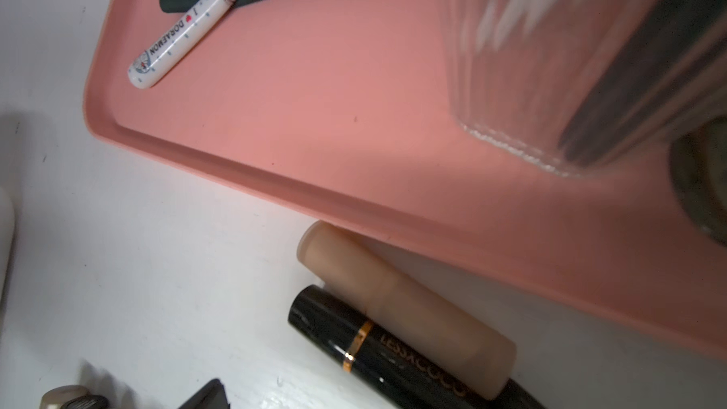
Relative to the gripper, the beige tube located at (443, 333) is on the right.
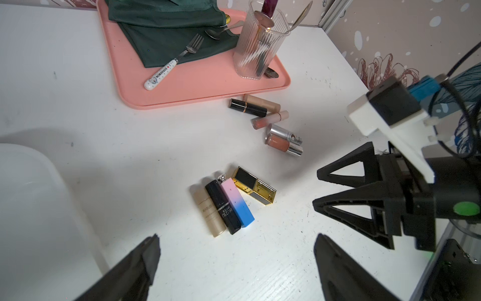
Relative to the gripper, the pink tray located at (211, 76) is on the left.
